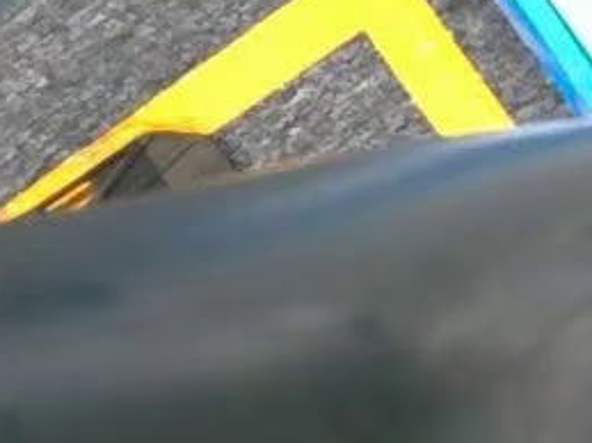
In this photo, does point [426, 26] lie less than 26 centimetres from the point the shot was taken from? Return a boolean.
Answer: false
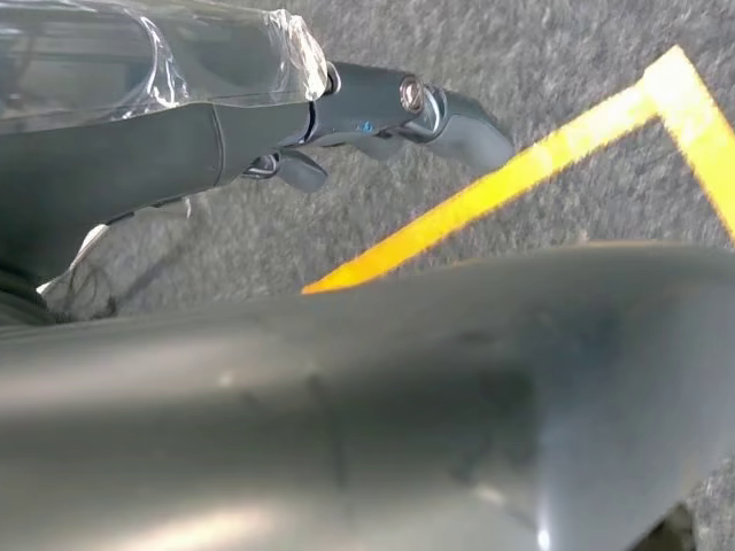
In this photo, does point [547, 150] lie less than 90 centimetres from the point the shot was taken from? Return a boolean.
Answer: true
